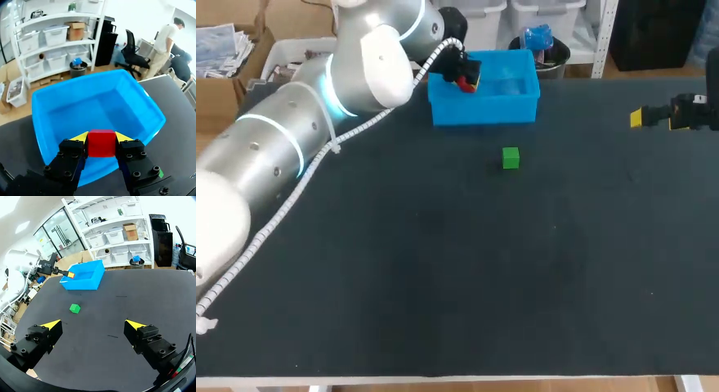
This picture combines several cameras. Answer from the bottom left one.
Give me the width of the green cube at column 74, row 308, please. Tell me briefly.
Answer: About 4.2 cm.
